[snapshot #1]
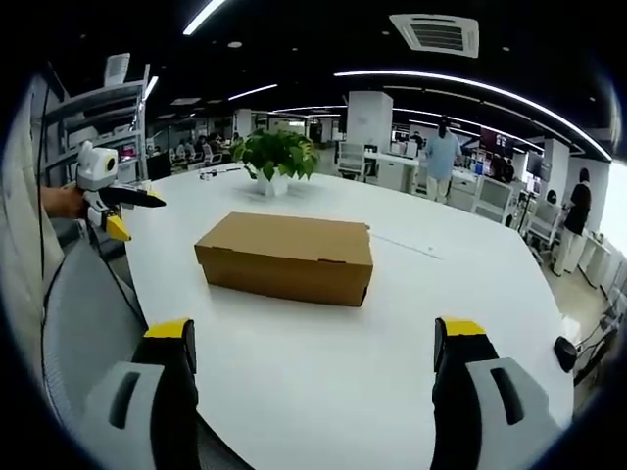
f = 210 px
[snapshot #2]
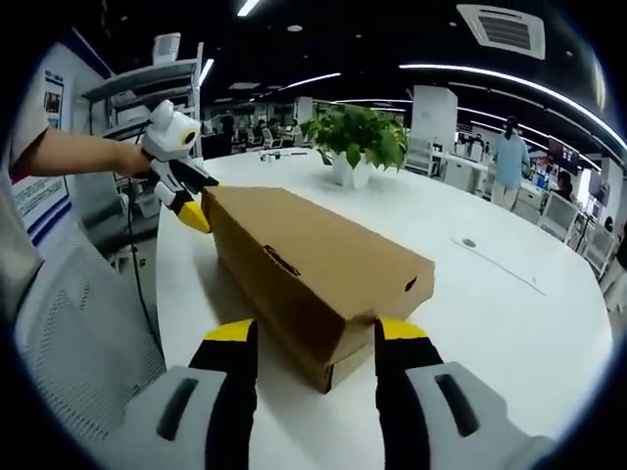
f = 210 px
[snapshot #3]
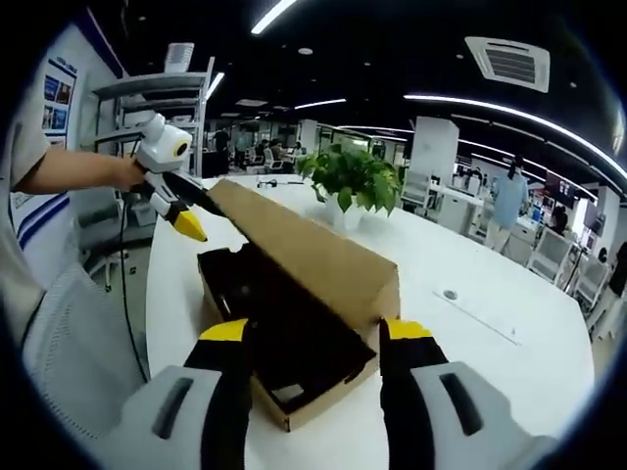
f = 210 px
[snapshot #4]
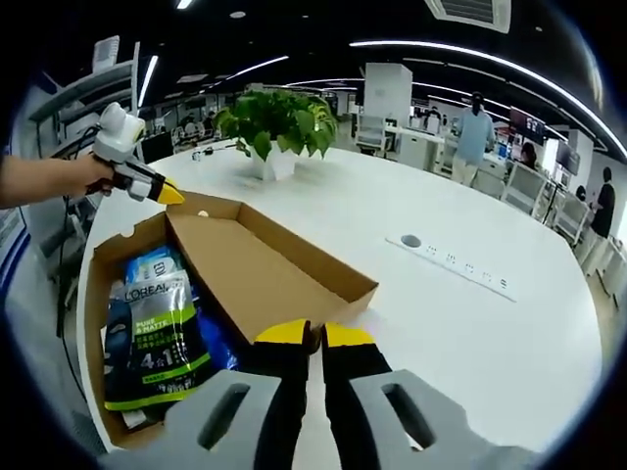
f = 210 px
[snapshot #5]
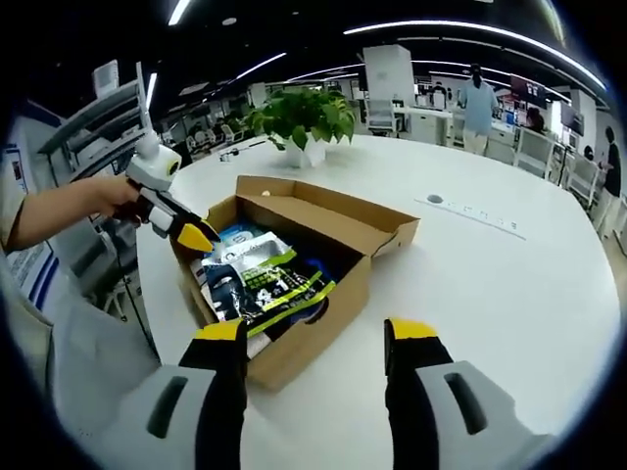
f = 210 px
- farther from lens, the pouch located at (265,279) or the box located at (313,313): pouch
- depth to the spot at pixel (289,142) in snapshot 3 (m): 6.25
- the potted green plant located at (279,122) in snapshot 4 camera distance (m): 0.49
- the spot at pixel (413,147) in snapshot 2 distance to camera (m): 2.86
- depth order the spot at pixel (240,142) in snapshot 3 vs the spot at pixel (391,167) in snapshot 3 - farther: spot at pixel (240,142) in snapshot 3
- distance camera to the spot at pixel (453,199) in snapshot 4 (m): 0.55
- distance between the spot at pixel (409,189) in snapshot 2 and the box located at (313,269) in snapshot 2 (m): 0.74
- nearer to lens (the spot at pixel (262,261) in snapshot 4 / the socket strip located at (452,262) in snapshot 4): spot at pixel (262,261) in snapshot 4
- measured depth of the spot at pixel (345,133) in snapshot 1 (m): 5.54
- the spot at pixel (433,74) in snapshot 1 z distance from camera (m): 2.48
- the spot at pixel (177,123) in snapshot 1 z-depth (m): 4.85
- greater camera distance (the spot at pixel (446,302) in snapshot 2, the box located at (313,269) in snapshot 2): spot at pixel (446,302) in snapshot 2
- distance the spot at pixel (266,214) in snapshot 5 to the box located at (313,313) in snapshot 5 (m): 0.19
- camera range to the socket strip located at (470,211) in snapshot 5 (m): 0.37
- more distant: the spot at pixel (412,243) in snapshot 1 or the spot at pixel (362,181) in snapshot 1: spot at pixel (362,181) in snapshot 1
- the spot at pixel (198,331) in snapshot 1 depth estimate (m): 0.26
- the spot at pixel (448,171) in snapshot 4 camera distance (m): 2.26
